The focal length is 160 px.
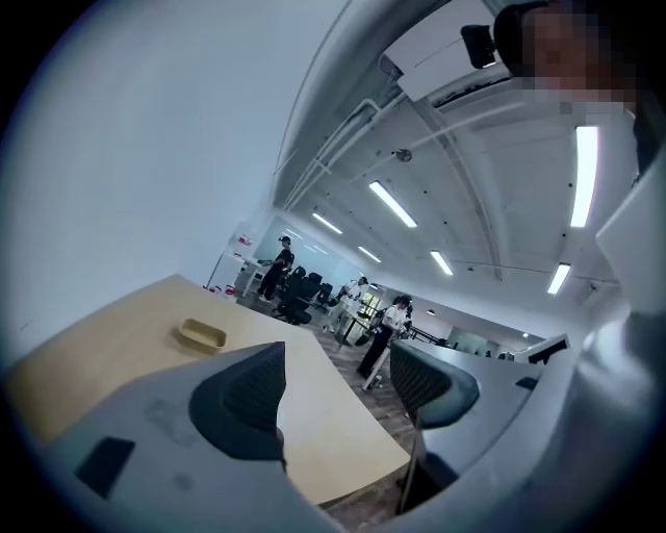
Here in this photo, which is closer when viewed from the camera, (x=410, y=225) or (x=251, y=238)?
(x=251, y=238)

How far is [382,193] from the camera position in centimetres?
218.7

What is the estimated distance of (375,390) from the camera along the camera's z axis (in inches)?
71.53

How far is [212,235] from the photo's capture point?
106.8cm

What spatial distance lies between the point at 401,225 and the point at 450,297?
2600 mm

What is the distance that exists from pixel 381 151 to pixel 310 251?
10.799ft

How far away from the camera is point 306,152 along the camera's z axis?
9.070 ft

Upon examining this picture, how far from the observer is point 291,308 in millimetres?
2285

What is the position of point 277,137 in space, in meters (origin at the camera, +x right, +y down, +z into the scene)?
(-0.459, -1.039, 1.016)

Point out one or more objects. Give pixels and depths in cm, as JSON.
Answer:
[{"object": "tray", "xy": [201, 334], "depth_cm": 44.2}]

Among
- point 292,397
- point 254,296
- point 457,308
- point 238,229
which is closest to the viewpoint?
point 292,397

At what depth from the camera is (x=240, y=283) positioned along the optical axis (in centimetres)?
337.1

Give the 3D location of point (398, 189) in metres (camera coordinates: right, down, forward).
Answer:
(1.313, -1.581, 2.919)

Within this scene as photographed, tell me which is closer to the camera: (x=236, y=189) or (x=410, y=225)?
(x=236, y=189)

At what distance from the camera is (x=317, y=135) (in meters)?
2.25

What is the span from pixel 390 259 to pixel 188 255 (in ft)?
16.89

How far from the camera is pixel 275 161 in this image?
1.51m

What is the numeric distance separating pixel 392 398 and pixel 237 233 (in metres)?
3.05
